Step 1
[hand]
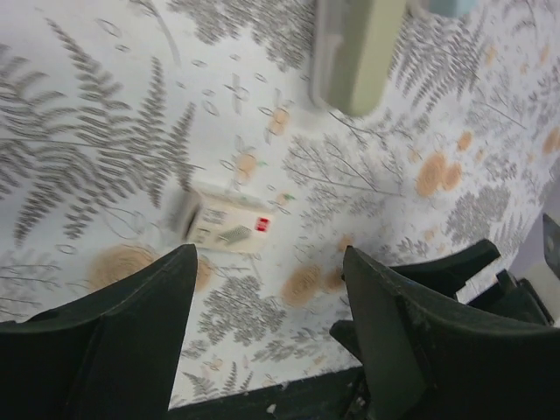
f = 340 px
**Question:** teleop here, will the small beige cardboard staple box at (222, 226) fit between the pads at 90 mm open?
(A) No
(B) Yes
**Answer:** B

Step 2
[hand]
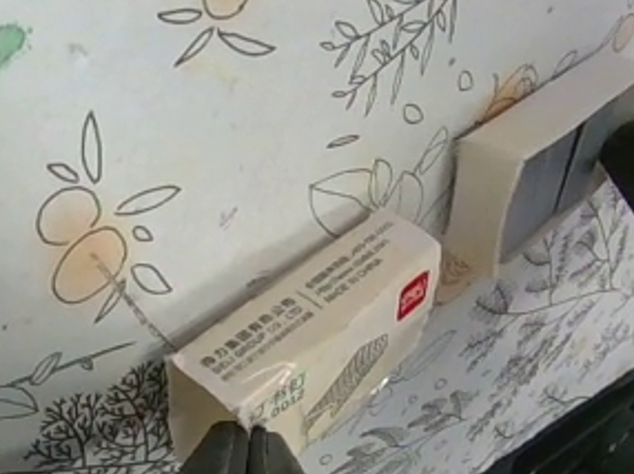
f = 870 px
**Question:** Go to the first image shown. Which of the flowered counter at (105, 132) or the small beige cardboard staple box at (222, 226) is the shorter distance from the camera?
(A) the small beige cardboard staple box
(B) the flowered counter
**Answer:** B

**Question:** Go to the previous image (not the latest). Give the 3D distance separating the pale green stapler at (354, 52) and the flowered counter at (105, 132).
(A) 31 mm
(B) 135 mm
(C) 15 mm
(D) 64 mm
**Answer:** B

